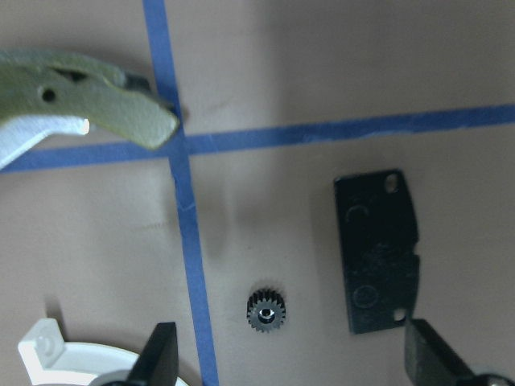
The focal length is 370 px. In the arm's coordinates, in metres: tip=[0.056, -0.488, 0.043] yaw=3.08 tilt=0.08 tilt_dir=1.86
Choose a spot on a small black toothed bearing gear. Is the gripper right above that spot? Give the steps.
Small black toothed bearing gear: pixel (265, 305)
Where the gripper would land: (280, 281)
Error right in the picture ≈ -0.008 m
Error up in the picture ≈ -0.011 m
Picture right, in the arm's axes = (cos(yaw), sin(yaw)) = (cos(3.08), sin(3.08)) = (-0.998, 0.062)
Picture up, in the arm's axes = (-sin(yaw), cos(yaw)) = (-0.062, -0.998)
Move = error right * picture right + error up * picture up = -0.008 * (-0.998, 0.062) + (-0.011) * (-0.062, -0.998) = (0.009, 0.010) m
Target = tip + move = (0.056, -0.488) + (0.009, 0.010) = (0.065, -0.478) m
Distance to move = sqrt(0.009^2 + 0.010^2) = 0.013 m
Lined up (within 0.02 m)? 0.013 < 0.02, so yes
